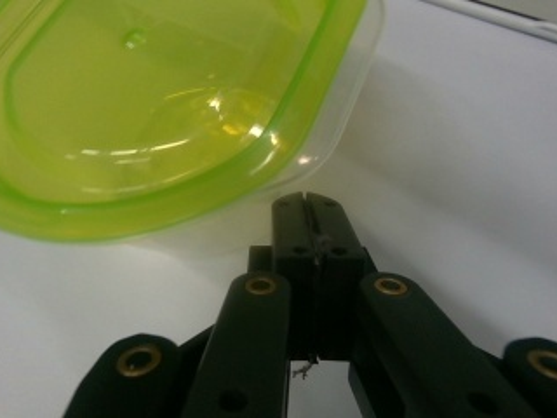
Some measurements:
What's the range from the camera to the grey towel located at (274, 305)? Not found
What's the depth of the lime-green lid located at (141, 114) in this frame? Approximately 5.9 in
